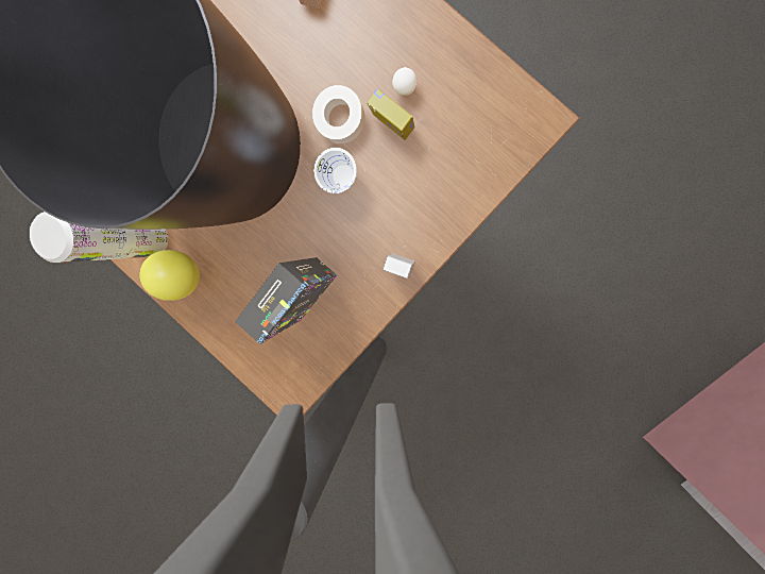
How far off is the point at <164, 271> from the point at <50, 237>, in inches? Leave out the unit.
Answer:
4
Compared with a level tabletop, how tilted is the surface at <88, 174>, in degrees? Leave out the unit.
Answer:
87
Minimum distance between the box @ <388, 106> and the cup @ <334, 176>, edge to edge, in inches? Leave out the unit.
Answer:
2
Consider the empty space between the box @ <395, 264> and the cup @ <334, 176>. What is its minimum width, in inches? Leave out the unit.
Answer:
4
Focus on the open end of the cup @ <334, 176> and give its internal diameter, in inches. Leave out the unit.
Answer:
2
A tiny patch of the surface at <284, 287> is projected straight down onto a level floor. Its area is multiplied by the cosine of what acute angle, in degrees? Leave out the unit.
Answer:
0
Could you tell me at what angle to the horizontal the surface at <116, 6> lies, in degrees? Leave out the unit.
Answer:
87
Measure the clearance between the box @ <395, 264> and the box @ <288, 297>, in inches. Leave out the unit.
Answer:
3
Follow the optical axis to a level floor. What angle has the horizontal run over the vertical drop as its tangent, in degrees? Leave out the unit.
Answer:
12
